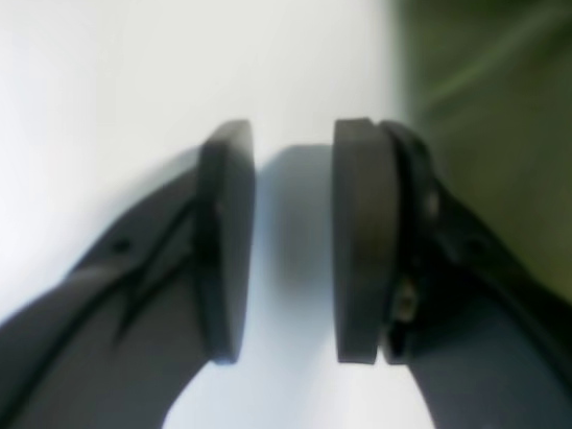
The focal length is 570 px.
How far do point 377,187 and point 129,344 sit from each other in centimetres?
4.2

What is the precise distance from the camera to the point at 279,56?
117mm

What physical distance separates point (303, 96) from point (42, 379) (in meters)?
0.08

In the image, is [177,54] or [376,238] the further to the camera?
[177,54]

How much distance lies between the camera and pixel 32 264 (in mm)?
116

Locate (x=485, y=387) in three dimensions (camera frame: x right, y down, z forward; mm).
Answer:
(27, 23, 76)

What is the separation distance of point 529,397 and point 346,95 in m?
0.07

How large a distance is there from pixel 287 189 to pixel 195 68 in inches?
1.23

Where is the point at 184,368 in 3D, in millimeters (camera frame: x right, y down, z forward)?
(-16, 25, 94)

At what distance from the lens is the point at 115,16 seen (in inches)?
4.58

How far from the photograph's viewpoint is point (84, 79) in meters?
0.12

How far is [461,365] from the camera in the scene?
0.268ft

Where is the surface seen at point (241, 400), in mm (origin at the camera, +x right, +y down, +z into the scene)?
(-9, 38, 119)

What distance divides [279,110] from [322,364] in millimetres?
54

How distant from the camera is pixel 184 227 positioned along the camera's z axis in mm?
88

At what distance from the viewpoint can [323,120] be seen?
118mm

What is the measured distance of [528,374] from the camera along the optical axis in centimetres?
6.6

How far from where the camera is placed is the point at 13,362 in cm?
6.3
